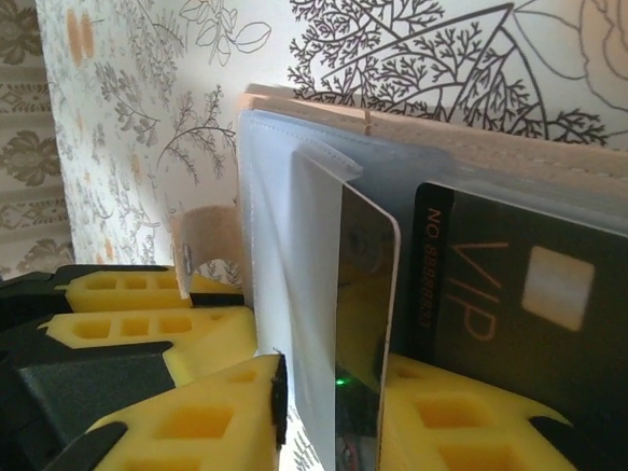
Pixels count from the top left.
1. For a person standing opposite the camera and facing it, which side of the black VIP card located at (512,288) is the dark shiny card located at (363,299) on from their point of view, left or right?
right
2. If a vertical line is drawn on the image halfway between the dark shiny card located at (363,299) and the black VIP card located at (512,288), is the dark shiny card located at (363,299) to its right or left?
left
